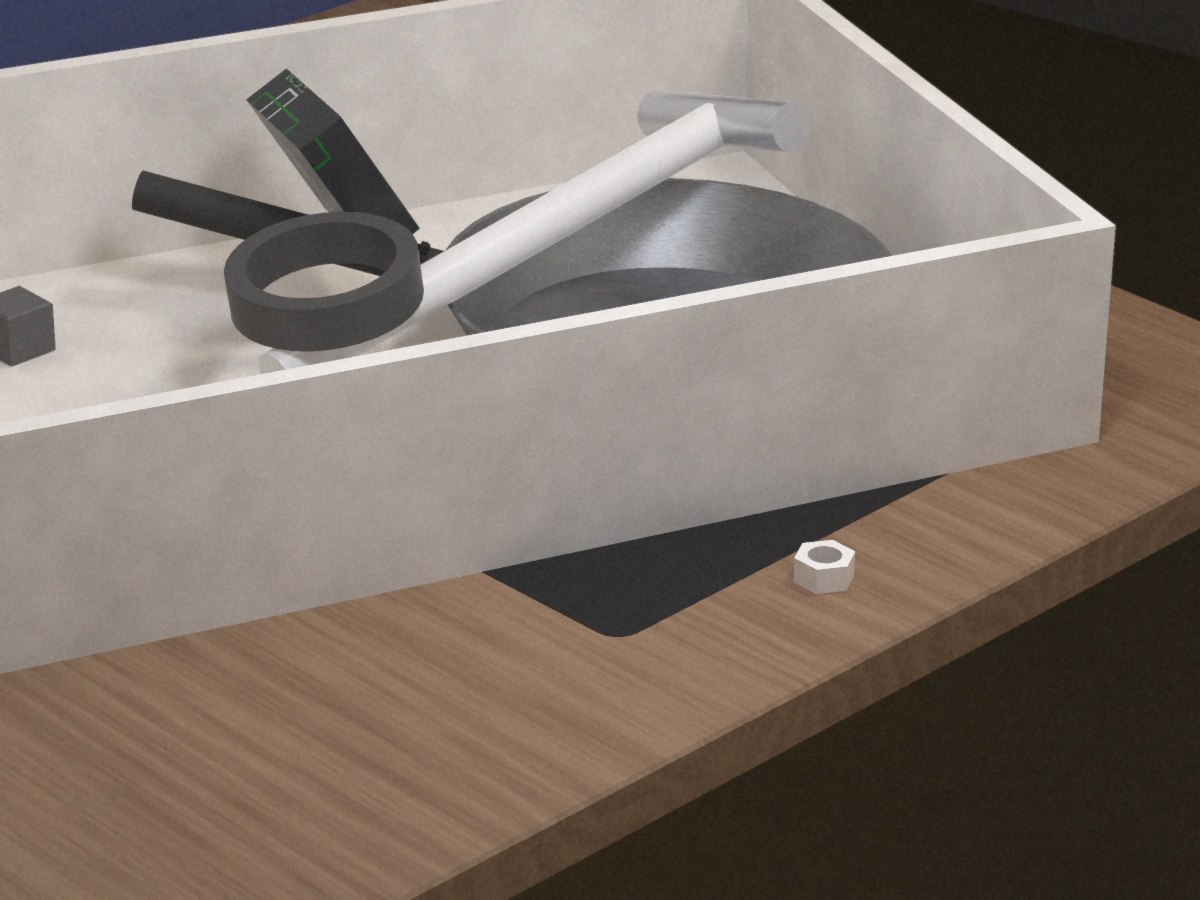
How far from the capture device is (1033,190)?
195.6cm

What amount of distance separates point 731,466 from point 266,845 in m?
0.350

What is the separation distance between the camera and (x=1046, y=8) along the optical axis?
4.595 meters

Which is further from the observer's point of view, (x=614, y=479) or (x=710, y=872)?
(x=710, y=872)

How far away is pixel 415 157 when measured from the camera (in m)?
2.186

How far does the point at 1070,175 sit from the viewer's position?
13.799ft

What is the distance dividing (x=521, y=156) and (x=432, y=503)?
1.446ft

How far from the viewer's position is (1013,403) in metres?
1.933

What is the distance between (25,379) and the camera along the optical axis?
201.1 centimetres

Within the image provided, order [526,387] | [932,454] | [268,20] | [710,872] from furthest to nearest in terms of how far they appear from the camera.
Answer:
[710,872] → [268,20] → [932,454] → [526,387]

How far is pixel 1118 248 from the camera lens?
4.045 m

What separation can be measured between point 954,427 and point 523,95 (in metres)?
0.396

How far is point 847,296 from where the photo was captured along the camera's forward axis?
6.111 feet

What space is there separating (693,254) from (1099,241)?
289 millimetres

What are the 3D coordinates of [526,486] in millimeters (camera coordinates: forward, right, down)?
(1835, -35, 17)

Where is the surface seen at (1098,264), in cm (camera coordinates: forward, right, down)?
(191.7, 24.5, -9.1)

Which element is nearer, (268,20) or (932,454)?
(932,454)
